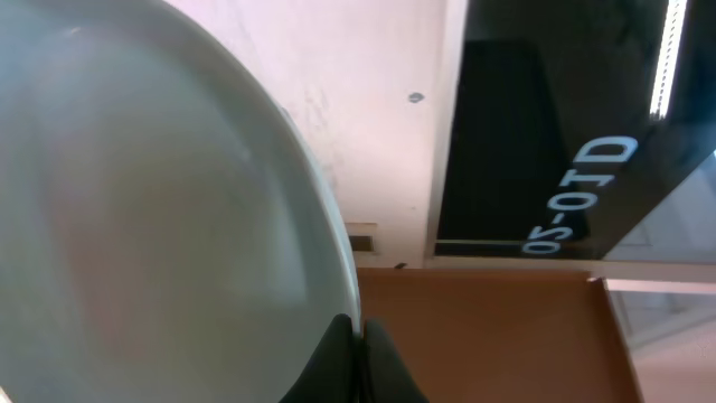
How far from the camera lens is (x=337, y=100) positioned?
0.516 meters

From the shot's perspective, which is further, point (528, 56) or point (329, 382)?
point (528, 56)

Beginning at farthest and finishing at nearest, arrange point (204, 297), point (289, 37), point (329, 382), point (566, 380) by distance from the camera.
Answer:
point (566, 380)
point (289, 37)
point (204, 297)
point (329, 382)

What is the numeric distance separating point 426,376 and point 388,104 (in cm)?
62.3

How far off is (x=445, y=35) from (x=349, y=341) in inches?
17.06

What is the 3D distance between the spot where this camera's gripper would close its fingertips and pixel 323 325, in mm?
20

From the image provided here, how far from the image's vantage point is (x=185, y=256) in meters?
0.128

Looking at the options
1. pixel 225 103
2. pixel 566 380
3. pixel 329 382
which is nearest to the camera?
pixel 329 382

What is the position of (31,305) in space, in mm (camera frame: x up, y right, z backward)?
(-46, -141, -156)

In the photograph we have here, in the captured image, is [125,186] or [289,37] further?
[289,37]

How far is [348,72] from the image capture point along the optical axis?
1.564ft

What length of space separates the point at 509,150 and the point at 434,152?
12.5 cm

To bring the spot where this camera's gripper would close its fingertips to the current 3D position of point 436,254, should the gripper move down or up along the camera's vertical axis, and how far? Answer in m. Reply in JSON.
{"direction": "down", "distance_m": 0.104}

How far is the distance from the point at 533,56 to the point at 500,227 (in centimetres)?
43.8

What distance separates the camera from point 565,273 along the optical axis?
922mm

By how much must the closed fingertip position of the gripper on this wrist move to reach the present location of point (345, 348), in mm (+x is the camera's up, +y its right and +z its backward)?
(4, -2, 20)

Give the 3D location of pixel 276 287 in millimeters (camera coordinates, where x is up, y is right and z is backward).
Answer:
(-28, -25, -116)

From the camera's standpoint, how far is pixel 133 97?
11.6cm

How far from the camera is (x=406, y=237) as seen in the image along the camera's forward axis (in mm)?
837

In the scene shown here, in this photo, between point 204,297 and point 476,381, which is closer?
point 204,297

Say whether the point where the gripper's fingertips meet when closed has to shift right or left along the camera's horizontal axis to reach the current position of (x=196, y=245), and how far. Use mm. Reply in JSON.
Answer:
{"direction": "left", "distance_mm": 54}

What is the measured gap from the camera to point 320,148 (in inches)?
23.59

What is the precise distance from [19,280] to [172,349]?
7.7cm

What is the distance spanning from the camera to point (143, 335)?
146mm

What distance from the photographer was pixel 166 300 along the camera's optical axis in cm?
13.7

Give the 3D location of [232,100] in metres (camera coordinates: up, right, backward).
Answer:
(0.028, -0.035, -0.103)

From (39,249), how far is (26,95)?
6.5cm
